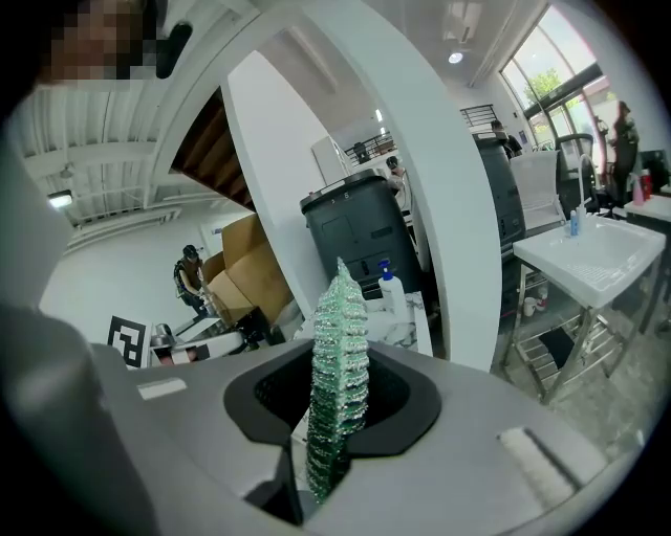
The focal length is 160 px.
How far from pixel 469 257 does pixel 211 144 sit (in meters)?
2.53

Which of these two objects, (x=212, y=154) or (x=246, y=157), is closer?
(x=246, y=157)

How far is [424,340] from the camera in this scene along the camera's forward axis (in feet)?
1.03

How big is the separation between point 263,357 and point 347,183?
2.544 feet

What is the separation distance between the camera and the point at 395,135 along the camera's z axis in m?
0.44

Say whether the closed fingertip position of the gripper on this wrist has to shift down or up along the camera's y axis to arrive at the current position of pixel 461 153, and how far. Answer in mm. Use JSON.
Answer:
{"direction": "up", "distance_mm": 363}

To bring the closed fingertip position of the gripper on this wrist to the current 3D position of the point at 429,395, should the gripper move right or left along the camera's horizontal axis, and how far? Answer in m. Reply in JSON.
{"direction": "right", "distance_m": 0.043}

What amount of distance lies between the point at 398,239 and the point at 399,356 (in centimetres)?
78.9

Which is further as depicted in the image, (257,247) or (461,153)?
(257,247)

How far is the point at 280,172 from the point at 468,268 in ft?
4.18

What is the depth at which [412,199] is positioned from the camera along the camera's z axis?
3.198 feet

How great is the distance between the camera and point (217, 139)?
129.8 cm

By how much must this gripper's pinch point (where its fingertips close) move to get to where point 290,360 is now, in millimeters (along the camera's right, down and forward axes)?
(-17, -1, -33)

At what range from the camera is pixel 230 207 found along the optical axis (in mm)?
3327

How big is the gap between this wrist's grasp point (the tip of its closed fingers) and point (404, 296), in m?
0.40

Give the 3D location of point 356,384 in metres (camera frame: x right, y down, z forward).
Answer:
(0.010, 0.063, 0.069)

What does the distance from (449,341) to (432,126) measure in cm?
79.1

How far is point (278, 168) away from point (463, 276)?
1298 millimetres

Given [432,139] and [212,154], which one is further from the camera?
[212,154]

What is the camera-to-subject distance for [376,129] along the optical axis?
430.7 centimetres

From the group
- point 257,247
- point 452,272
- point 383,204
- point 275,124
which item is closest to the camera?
point 452,272

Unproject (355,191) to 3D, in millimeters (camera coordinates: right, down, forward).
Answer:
(96, -364, 767)

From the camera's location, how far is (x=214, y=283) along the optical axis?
939mm

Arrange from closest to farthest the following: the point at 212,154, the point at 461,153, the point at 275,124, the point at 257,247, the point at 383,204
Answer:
the point at 461,153 → the point at 383,204 → the point at 257,247 → the point at 275,124 → the point at 212,154

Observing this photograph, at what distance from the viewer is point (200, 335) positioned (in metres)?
0.74

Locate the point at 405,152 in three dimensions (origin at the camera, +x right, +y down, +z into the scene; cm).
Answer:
(22.1, -35.7, 43.1)

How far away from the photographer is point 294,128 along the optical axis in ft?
4.71
